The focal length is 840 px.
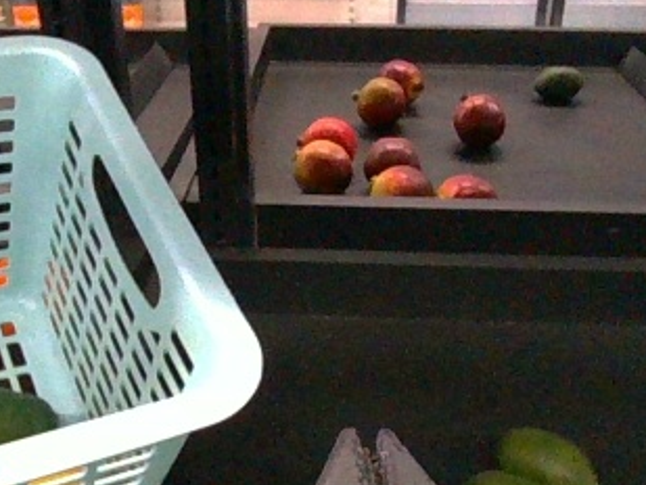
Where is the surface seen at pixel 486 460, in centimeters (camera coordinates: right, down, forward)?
(13.8, 18.6, 70.9)

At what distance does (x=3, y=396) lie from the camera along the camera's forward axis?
469mm

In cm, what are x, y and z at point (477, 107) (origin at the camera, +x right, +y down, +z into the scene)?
(23.9, -20.9, 131.3)

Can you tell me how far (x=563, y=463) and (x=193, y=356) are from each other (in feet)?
1.34

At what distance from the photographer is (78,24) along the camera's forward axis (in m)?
0.76

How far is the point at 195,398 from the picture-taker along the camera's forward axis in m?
0.32

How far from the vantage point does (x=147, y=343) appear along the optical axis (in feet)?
1.39

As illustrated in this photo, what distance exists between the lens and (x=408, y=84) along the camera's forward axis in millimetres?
1486

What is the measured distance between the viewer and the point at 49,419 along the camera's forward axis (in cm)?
48.0

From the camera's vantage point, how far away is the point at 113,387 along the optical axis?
0.46 metres

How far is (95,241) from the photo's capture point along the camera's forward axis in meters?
0.47

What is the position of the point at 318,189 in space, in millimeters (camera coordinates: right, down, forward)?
(-7, -72, 1138)

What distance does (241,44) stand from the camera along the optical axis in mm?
839
